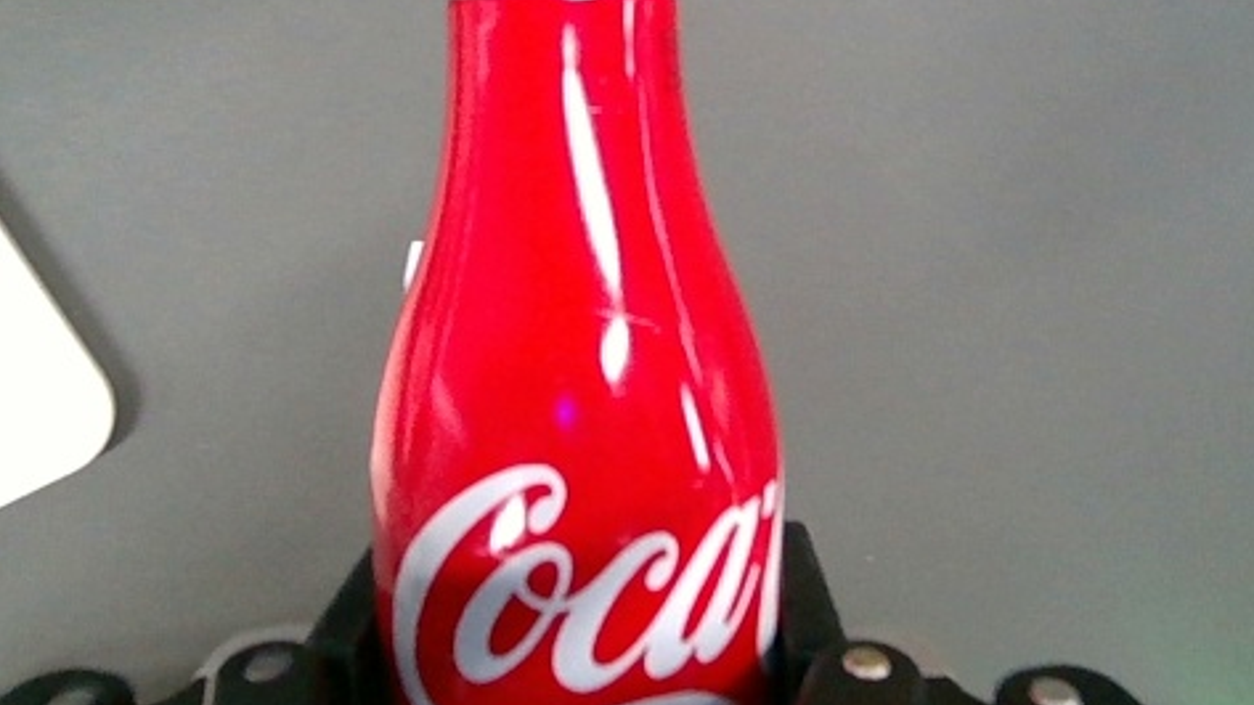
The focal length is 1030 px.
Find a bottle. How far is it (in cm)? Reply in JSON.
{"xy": [576, 457], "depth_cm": 10.2}
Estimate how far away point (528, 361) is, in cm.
10.3
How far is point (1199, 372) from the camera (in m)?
0.574
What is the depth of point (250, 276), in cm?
48.0
